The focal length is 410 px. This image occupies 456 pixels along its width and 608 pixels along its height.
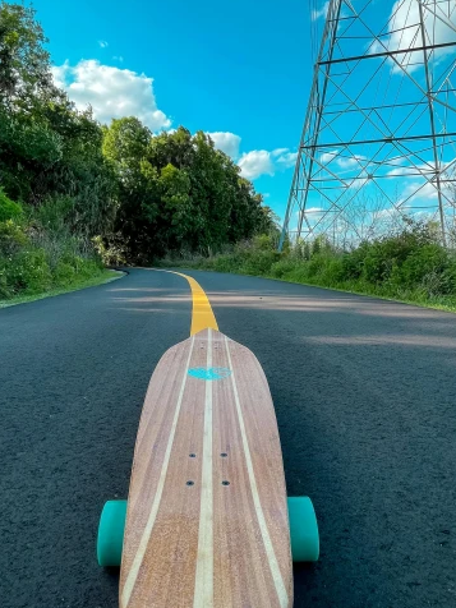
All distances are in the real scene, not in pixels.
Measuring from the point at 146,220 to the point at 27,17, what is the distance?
53.0 feet

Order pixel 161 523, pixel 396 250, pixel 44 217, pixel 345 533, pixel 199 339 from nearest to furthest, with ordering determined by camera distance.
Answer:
1. pixel 161 523
2. pixel 345 533
3. pixel 199 339
4. pixel 396 250
5. pixel 44 217

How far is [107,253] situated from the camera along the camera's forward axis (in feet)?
96.1

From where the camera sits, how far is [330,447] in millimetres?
1499

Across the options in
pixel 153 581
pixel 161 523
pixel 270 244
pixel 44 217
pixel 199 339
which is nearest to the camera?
pixel 153 581

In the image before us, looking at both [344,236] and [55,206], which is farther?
[55,206]

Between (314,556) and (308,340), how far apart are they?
2.56m

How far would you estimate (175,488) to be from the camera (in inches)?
35.2

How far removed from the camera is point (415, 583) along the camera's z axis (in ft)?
2.88

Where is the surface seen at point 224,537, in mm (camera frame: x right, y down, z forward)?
(-8, 429, 759)

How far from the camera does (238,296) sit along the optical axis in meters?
7.11

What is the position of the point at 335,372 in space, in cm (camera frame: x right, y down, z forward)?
(63, 40, 246)

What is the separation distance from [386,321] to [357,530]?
3.67 meters

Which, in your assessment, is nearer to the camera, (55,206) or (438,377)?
(438,377)

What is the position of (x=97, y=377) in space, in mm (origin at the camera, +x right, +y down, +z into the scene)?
(-740, 413, 2294)

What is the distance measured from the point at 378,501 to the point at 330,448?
0.32m

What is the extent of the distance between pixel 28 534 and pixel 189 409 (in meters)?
0.53

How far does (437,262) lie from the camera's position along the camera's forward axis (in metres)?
7.08

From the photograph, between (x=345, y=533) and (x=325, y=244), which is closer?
(x=345, y=533)

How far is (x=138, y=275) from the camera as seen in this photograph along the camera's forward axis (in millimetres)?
16933

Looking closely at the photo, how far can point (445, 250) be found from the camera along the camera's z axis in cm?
718

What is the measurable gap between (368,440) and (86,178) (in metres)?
20.1

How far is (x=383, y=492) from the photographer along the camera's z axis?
3.99 feet
